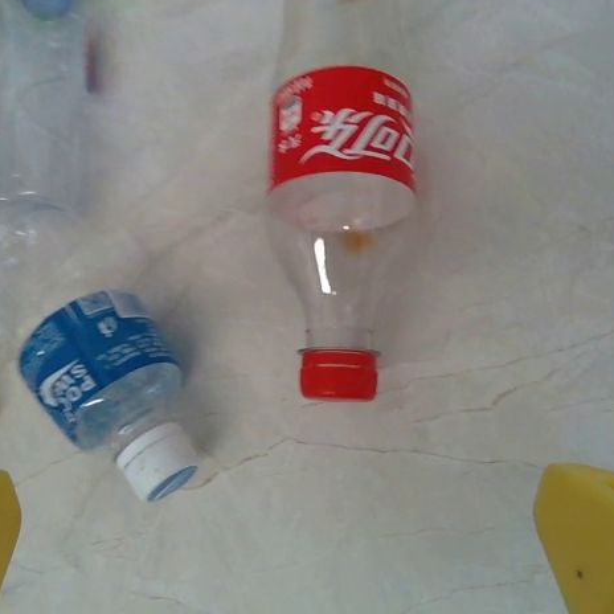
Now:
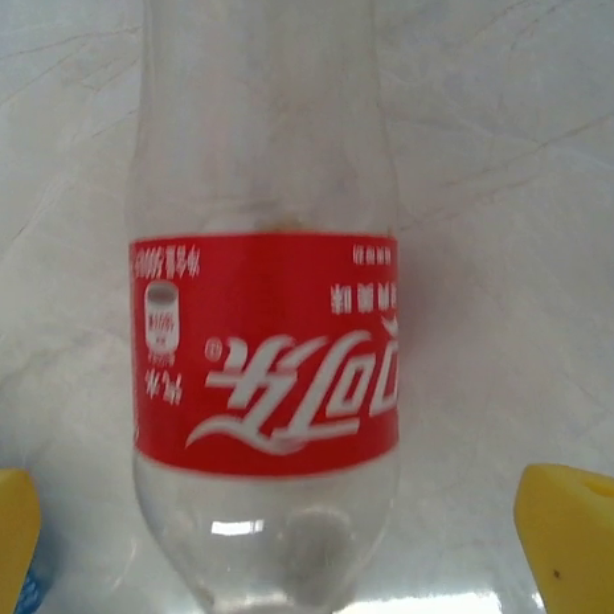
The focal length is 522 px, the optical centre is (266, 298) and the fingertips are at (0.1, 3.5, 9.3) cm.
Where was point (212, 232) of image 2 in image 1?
[317, 69]
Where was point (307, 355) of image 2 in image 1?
[362, 118]
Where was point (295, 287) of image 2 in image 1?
[356, 89]
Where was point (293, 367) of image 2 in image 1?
[355, 122]
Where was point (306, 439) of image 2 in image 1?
[361, 154]
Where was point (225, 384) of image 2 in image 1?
[321, 130]
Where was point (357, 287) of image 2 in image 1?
[388, 97]
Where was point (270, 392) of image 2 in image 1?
[343, 132]
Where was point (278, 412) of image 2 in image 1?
[347, 141]
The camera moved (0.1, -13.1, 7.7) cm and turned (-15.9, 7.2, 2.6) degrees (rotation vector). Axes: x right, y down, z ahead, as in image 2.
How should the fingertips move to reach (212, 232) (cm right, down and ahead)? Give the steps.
Match in image 1: (317, 69)
Lens distortion: small
With the camera's turn undone = (317, 69) rotated by (15.9, -7.2, -2.6) degrees = (238, -133)
Shift in y = -133 − 232 = -365 px
Pixels from centre = -133 − 298 = -431 px
Depth = (focal length × move down − pixels from centre × move ahead) ÷ shift = (522 × (-13.1) − (-431) × 7.7) ÷ (-365) = (-6838.2 − (-3318.7)) ÷ (-365) = -3519.5 ÷ (-365) = 9.6 cm
Right of the camera = (x − centre x) × depth ÷ focal length = (212 − 266) × 9.6 ÷ 522 = -1.0 cm
Down from the camera = (y − centre y) × depth ÷ focal length = (232 − 298) × 9.6 ÷ 522 = -1.2 cm
Offset = (right, down, depth) − fingertips = (-1.0, -1.2, 9.6) − (0.1, 3.5, 9.3) = (-1.1, -4.7, 0.3) cm
Between the fingers? no
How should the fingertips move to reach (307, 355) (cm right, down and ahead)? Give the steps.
Match in image 1: (362, 118)
Lens distortion: small
With the camera's turn undone = (362, 118) rotated by (15.9, -7.2, -2.6) degrees = (291, -65)
Shift in y = -65 − 355 = -420 px
Pixels from centre = -65 − 298 = -363 px
Depth = (focal length × move down − pixels from centre × move ahead) ÷ shift = (522 × (-13.1) − (-363) × 7.7) ÷ (-420) = (-6838.2 − (-2795.1)) ÷ (-420) = -4043.1 ÷ (-420) = 9.6 cm
Right of the camera = (x − centre x) × depth ÷ focal length = (307 − 266) × 9.6 ÷ 522 = 0.8 cm
Down from the camera = (y − centre y) × depth ÷ focal length = (355 − 298) × 9.6 ÷ 522 = 1.0 cm
Offset = (right, down, depth) − fingertips = (0.8, 1.0, 9.6) − (0.1, 3.5, 9.3) = (0.7, -2.5, 0.3) cm
Between the fingers? no
